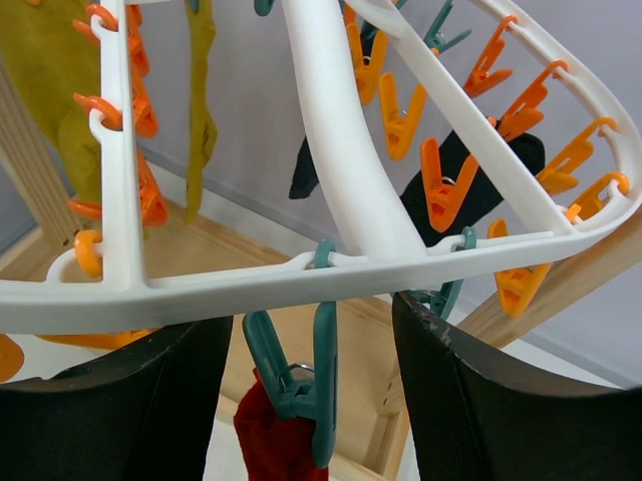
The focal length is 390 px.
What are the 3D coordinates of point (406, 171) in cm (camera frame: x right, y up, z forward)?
(12.1, 10.2, 55.5)

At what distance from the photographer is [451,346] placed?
92 mm

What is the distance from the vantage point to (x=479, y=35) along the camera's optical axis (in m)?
0.391

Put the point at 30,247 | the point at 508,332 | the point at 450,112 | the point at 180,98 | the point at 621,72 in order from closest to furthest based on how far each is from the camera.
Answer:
the point at 450,112 → the point at 508,332 → the point at 621,72 → the point at 30,247 → the point at 180,98

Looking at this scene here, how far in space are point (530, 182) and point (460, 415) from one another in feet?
0.440

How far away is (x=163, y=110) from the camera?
2.178 ft

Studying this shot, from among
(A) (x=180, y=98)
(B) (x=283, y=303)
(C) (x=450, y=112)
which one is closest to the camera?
(B) (x=283, y=303)

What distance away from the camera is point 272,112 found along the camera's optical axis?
57.4 cm

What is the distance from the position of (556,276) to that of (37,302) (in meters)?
0.274

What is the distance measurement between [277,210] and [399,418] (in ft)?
1.327

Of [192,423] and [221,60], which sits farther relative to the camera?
[221,60]

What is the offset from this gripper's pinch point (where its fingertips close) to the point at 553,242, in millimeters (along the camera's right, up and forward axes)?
(97, 21, 8)

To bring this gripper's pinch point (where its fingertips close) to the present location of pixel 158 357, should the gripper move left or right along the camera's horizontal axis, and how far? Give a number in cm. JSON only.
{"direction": "left", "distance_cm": 3.1}

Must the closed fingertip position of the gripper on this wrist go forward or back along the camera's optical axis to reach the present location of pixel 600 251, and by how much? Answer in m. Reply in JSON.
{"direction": "forward", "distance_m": 0.075}

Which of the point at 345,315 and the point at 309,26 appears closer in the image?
the point at 309,26

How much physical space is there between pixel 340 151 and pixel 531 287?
0.125m

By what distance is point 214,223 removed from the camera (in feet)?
2.006

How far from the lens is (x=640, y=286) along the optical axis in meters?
0.531

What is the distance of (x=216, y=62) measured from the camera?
552mm

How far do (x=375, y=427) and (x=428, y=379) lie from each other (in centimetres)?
47.4

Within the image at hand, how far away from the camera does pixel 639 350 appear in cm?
61.3

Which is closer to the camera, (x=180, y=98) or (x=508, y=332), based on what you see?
(x=508, y=332)

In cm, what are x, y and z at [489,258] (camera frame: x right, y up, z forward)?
(6.0, -0.5, 14.1)

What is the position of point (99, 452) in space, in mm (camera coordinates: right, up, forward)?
(-34, -32, 60)

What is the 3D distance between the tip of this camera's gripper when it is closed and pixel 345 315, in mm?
475

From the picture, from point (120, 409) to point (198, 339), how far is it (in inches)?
1.63

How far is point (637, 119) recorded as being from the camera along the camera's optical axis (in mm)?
395
